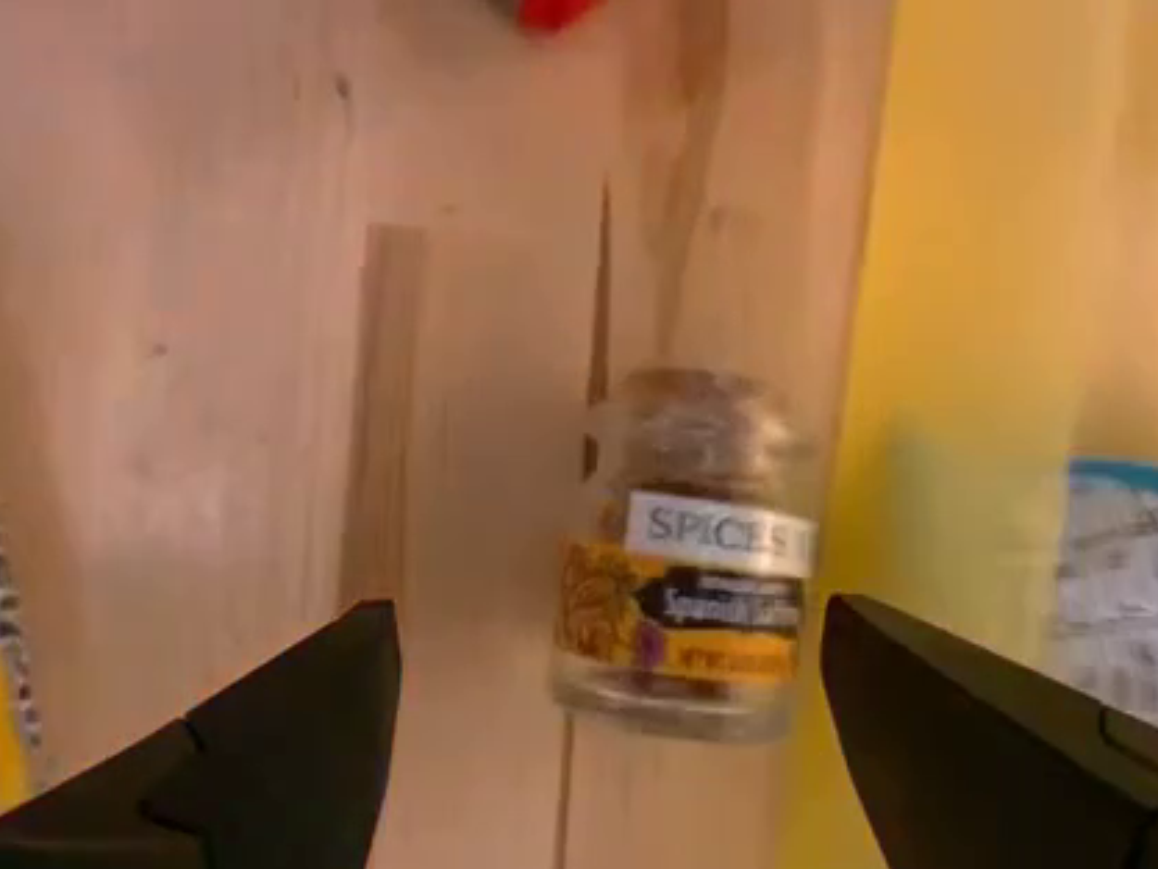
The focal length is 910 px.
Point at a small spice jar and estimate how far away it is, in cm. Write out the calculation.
Pixel: (692, 540)
Edge pixels: (660, 730), (719, 374)
Span in the image = sqrt((719 - 660)^2 + (730 - 374)^2) = 361 px
True span: about 5.8 cm
Depth = focal length * true span / span in the image = 910 * 5.8 / 361 = 14.6 cm
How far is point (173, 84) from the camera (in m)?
0.157
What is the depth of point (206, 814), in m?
0.060
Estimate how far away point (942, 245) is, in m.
0.190
